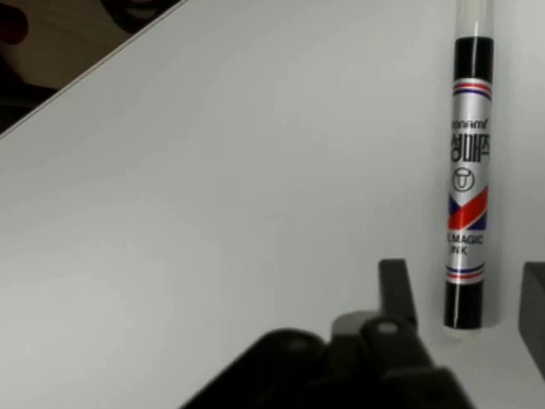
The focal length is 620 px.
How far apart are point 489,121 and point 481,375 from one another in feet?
0.353

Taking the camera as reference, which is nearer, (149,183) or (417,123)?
(417,123)

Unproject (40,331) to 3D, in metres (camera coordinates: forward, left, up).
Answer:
(0.319, 0.112, -0.063)

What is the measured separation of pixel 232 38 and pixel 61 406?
0.648 ft

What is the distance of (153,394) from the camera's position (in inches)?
11.88

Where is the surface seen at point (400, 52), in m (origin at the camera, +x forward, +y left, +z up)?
(0.254, -0.054, 0.063)

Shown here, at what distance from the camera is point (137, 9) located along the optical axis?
3.595 ft

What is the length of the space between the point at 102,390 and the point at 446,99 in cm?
21.3

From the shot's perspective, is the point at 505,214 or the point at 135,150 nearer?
the point at 505,214

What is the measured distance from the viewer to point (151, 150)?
29.3 cm

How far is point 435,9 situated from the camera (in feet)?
0.816

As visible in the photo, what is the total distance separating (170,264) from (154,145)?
55mm

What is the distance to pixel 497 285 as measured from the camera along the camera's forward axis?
0.813 ft

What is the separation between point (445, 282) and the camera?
0.255 m

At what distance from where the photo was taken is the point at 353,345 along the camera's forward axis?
0.127 m

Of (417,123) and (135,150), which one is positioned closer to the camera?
(417,123)

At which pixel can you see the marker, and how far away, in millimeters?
(468,151), 238 millimeters

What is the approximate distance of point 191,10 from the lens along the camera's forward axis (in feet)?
0.926
